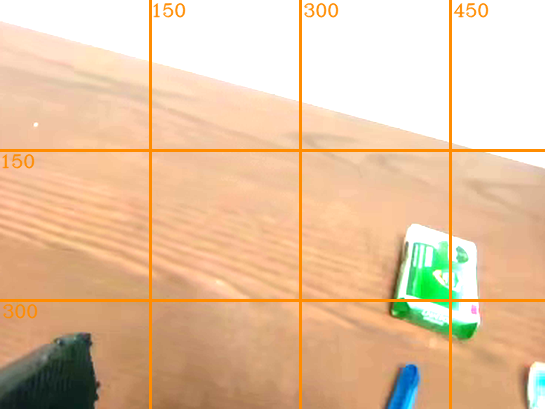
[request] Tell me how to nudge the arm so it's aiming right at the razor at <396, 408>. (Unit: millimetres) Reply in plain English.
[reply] To center the razor at <396, 408> on the tool axis, the gripper moves 47 millimeters to the right and 164 millimeters down.
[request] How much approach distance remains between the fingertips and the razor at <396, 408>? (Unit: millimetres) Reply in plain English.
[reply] Moving straight along its axis, the tool tip reaches the level of the razor at <396, 408> after 120 millimeters.
